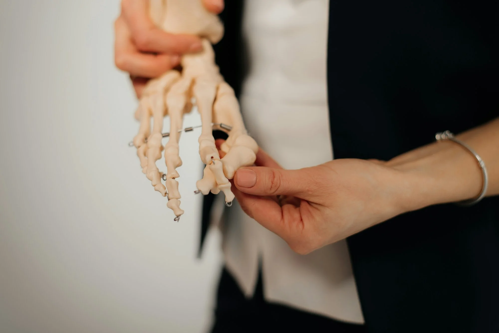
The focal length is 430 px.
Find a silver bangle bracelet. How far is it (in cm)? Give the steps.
Location: (480, 161)
Edge pixels: (449, 130), (483, 196)
Span in pixels = sqrt((483 - 449)^2 + (196 - 130)^2) = 74 px
True span ≈ 5.4 cm
Depth = focal length * true span / span in pixels = 430 * 5.4 / 74 = 31.4 cm
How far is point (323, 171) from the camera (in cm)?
25.7
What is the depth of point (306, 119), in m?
0.362
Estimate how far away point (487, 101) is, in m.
0.314
